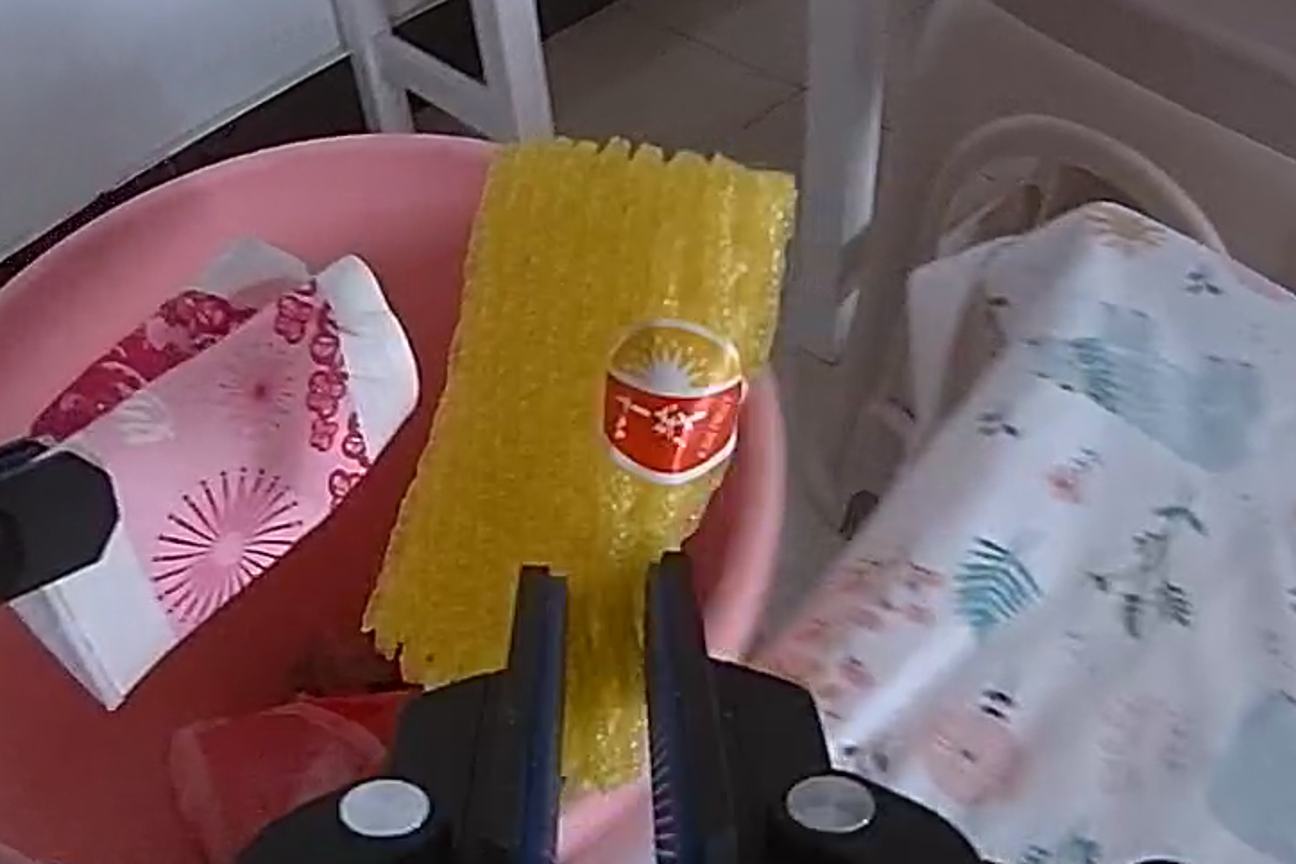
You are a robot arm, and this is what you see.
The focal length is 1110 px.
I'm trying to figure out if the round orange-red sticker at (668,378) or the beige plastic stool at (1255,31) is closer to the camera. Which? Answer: the round orange-red sticker
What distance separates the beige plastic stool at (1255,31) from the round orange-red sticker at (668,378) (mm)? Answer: ~434 mm
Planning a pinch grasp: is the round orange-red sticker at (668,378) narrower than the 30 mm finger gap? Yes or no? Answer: yes
